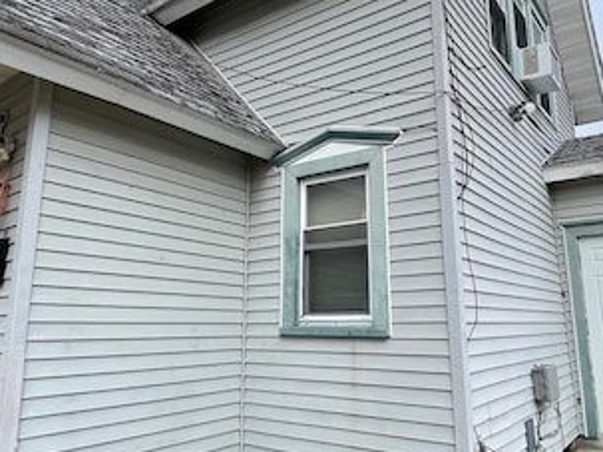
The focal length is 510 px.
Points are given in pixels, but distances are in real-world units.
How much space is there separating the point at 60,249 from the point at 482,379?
314 cm

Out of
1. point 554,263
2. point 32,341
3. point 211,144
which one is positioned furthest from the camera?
point 554,263

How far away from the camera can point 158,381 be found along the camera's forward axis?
401 cm

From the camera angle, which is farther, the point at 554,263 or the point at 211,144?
the point at 554,263

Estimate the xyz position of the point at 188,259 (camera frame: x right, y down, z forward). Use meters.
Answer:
(-0.95, 0.27, 4.37)

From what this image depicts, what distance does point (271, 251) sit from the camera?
478 centimetres

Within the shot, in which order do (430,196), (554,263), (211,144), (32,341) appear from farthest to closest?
(554,263)
(211,144)
(430,196)
(32,341)

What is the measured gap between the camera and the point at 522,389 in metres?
4.56

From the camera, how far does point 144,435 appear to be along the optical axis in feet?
12.6

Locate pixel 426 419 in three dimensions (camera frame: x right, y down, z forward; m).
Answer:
(0.90, 1.36, 3.65)

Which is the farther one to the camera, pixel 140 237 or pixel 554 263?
pixel 554 263

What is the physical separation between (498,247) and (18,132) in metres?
3.98

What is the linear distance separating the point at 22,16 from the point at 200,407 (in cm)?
321

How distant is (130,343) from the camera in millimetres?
3845

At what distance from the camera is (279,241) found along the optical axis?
187 inches

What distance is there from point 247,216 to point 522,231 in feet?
9.32

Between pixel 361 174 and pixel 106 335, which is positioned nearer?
pixel 106 335

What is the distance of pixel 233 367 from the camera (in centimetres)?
468

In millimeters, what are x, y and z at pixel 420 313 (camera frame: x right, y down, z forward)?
(896, 639, 3792)

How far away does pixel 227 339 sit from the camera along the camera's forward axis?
4.66 m

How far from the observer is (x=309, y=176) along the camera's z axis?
15.3ft

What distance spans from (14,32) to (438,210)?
3.05 metres

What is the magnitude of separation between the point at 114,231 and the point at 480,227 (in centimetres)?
290
